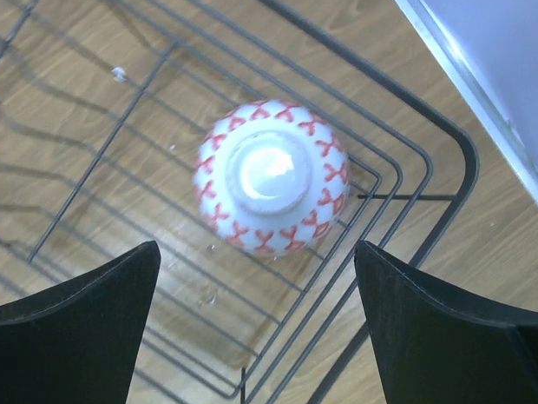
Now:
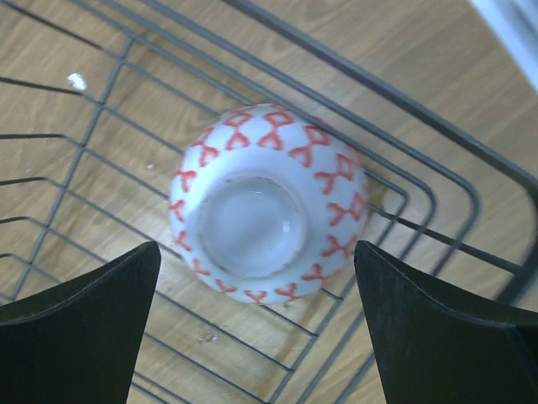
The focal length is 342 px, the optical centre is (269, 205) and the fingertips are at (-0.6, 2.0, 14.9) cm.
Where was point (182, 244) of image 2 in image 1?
[207, 193]
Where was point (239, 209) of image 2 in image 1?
[260, 159]
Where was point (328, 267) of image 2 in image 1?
[322, 215]
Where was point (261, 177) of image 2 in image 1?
[279, 136]
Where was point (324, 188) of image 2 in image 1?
[322, 152]
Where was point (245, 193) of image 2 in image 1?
[265, 148]
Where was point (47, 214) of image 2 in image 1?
[81, 176]
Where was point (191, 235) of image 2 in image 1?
[218, 181]
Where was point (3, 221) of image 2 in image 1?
[40, 181]
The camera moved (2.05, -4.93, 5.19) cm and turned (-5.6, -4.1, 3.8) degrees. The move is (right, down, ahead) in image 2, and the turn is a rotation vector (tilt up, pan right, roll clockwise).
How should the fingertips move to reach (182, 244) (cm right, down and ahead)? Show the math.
In image 1: (207, 193)
Lens distortion: small
Without the rotation = (207, 193) rotated by (5.6, 4.1, -3.8) degrees = (230, 163)
Disparity in y = 163 - 244 = -81 px
Pixels from centre = 163 - 205 = -42 px
Depth = (focal length · move down - pixels from centre · move ahead) / disparity = (342 · (-4.93) - (-42) · 5.19) / (-81) = (-1686.06 - (-217.98)) / (-81) = -1468.08 / (-81) = 18.1 cm
Right of the camera = (x - centre x) · depth / focal length = (182 - 269) · 18.1 / 342 = -4.6 cm
Down from the camera = (y - centre y) · depth / focal length = (244 - 205) · 18.1 / 342 = 2.1 cm
From the fingertips = (right, down, depth) - fingertips = (-4.6, 2.1, 18.1) - (-0.6, 2.0, 14.9) = (-4.0, 0.1, 3.2) cm
Is that point where the fingertips would close? no
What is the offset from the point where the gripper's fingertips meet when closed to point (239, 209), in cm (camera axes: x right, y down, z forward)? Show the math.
In image 1: (260, 159)
Lens distortion: small
Without the rotation = (260, 159) rotated by (5.6, 4.1, -3.8) degrees = (280, 124)
Disparity in y = 124 - 209 = -85 px
Pixels from centre = 124 - 205 = -81 px
Depth = (focal length · move down - pixels from centre · move ahead) / disparity = (342 · (-4.93) - (-81) · 5.19) / (-85) = (-1686.06 - (-420.39)) / (-85) = -1265.67 / (-85) = 14.9 cm
Right of the camera = (x - centre x) · depth / focal length = (239 - 269) · 14.9 / 342 = -1.3 cm
Down from the camera = (y - centre y) · depth / focal length = (209 - 205) · 14.9 / 342 = 0.2 cm
From the fingertips = (right, down, depth) - fingertips = (-1.3, 0.2, 14.9) - (-0.6, 2.0, 14.9) = (-0.7, -1.8, 0.0) cm
Is that point where the fingertips would close? maybe
